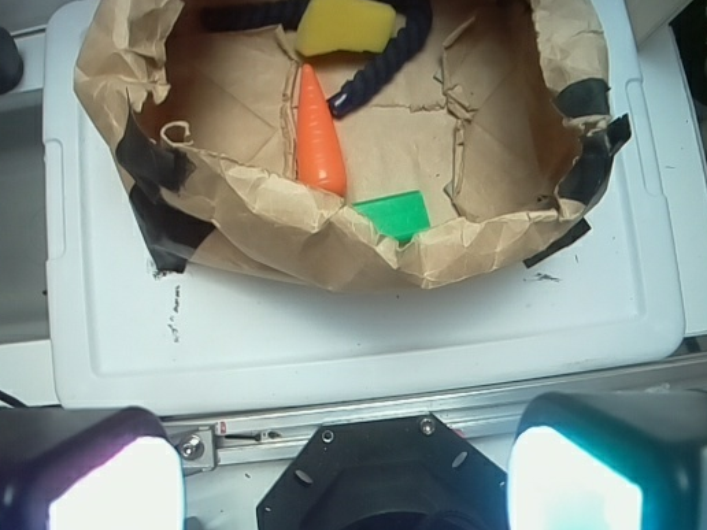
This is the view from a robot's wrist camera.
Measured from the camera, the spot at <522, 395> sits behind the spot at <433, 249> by 10.1cm.
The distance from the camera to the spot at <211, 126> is 29.1cm.
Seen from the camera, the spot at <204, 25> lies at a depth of 29.9cm.
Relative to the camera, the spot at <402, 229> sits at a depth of 28.3cm.
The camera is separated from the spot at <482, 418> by 29.7cm.
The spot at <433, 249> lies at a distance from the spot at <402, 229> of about 8.5cm.
